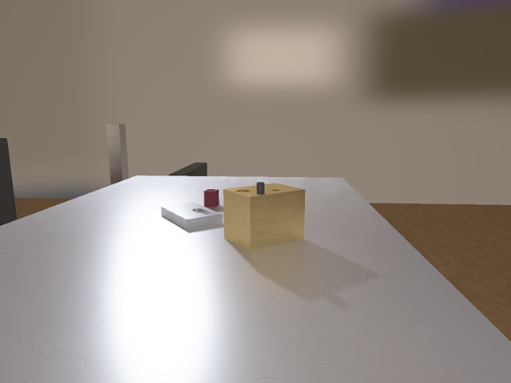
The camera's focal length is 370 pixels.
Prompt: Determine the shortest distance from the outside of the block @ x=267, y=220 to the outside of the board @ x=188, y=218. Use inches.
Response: approx. 2.8 inches

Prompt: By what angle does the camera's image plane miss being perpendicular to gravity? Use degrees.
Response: approx. 79°

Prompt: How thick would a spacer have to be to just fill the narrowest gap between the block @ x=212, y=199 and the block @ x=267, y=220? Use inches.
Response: approx. 7.1 inches

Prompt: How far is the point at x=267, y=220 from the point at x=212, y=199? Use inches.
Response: approx. 10.2 inches

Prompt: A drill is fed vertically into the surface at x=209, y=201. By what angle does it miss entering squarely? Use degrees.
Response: approx. 90°

